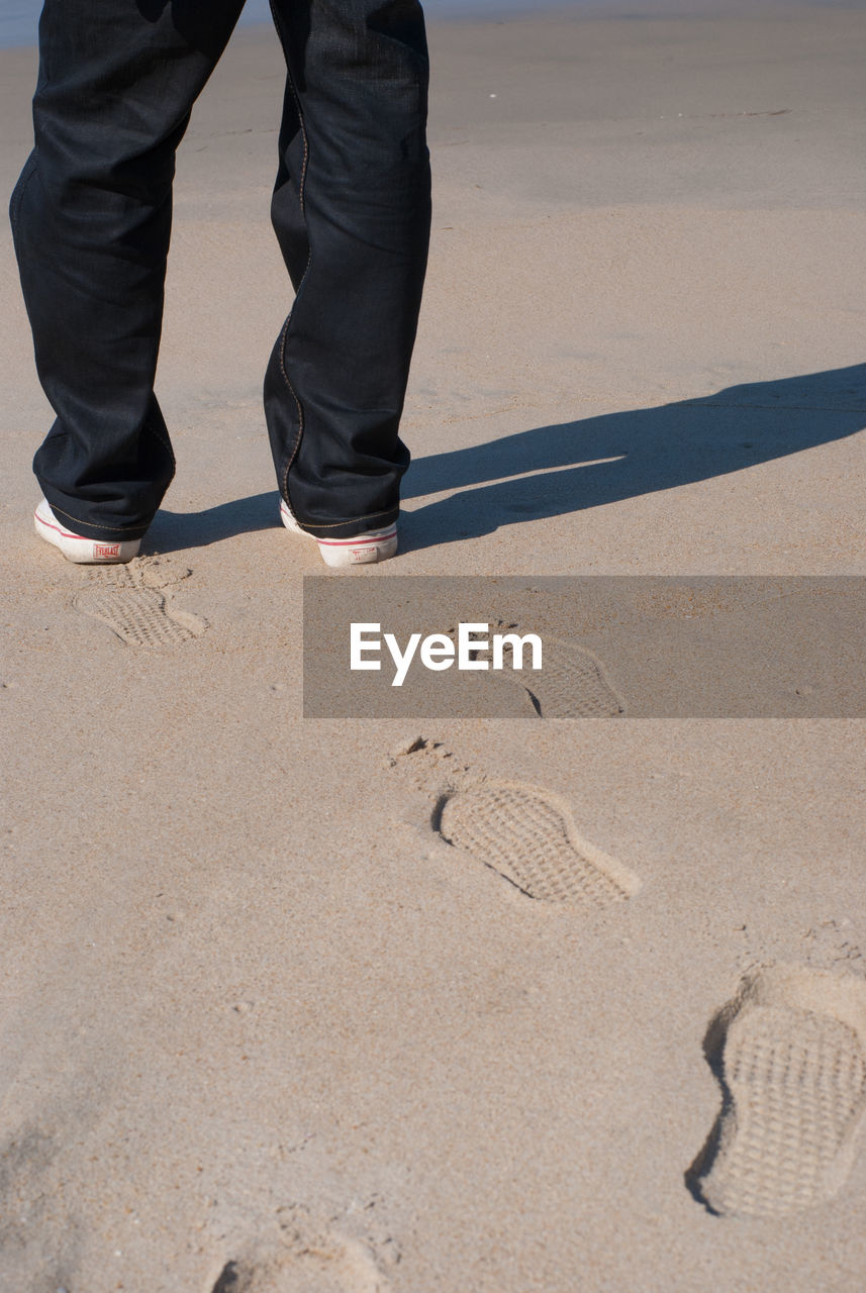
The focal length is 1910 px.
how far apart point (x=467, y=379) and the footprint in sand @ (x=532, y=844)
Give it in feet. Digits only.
5.6
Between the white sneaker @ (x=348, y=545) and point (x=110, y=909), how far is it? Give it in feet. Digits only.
2.9
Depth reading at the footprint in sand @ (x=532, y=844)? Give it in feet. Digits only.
7.6
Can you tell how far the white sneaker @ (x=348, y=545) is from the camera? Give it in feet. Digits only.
9.7
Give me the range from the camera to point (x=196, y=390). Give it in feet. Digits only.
12.4
